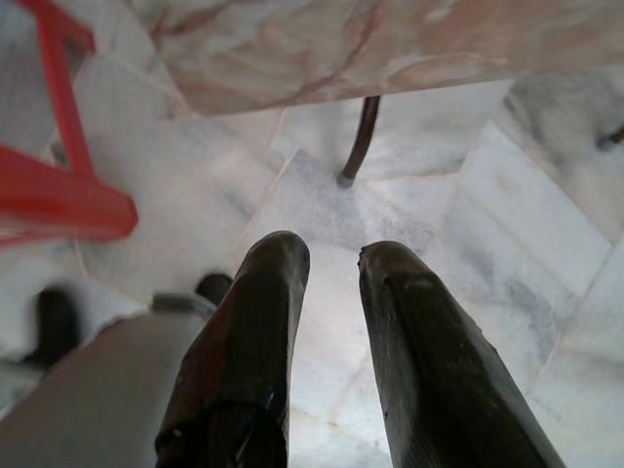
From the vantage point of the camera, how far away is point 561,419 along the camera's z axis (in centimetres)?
71.5

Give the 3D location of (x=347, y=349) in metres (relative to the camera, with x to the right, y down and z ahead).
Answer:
(0.059, 0.200, 0.657)

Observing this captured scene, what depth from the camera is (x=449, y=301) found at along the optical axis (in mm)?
67

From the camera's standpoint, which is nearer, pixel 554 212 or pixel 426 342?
pixel 426 342

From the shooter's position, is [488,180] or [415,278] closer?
[415,278]

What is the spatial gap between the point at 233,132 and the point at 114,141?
0.185m

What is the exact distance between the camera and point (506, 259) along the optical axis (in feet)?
2.247

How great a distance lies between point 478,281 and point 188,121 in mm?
553

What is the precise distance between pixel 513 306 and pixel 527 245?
111mm

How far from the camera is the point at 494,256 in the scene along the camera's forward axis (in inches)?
26.85

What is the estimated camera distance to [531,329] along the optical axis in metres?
0.697

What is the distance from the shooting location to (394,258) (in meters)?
0.081

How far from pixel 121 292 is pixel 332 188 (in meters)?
0.372

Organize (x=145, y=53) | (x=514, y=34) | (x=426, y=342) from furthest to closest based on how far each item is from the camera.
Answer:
(x=145, y=53)
(x=514, y=34)
(x=426, y=342)

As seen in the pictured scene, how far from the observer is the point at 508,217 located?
683 mm

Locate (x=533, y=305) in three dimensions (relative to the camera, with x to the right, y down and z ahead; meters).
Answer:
(0.394, 0.134, 0.695)

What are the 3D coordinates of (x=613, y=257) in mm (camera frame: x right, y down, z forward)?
(548, 51, 711)

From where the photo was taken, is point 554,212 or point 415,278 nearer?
point 415,278

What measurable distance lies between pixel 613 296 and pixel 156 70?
0.884 m

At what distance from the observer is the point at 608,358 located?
722 millimetres

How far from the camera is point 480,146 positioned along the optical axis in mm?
671

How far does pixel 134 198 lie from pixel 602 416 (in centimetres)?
91.5

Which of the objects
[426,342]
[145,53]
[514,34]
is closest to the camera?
[426,342]
